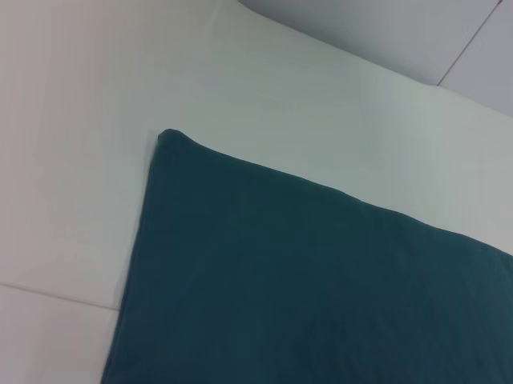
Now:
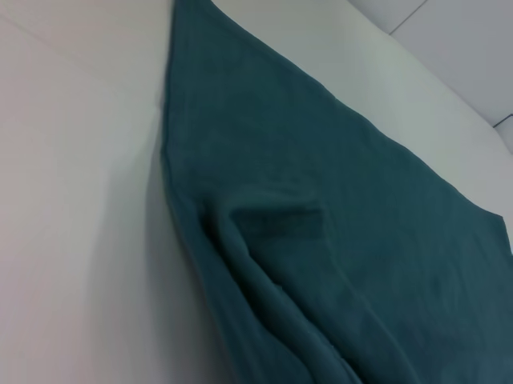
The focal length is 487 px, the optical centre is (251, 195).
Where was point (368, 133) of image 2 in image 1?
[409, 232]
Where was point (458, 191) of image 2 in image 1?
out of view
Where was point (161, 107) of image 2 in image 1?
[117, 308]
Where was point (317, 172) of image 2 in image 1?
[335, 318]
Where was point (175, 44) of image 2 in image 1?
[145, 214]
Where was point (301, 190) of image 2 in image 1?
[310, 357]
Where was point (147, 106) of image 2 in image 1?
[97, 315]
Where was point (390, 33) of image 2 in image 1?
[438, 83]
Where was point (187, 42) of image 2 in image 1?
[162, 204]
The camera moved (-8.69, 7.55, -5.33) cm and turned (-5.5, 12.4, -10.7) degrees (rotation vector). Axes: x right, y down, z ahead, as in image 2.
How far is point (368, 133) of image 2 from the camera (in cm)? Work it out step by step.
In image 1: (409, 232)
Lens distortion: small
Without the rotation = (409, 232) rotated by (5.5, -12.4, 10.7) degrees = (294, 202)
Disparity in x = 294 - 368 = -74 px
Pixels from centre = 294 - 251 = 43 px
Depth = (focal length * move right - pixels from centre * move ahead) / disparity = (487 * (-8.69) - 43 * (-5.33)) / (-74) = (-4232.03 - (-229.19)) / (-74) = -4002.84 / (-74) = 54.1 cm
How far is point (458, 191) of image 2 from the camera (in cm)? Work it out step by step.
In image 1: out of view, so can't triangulate
Depth by eye ≈ 63.5 cm
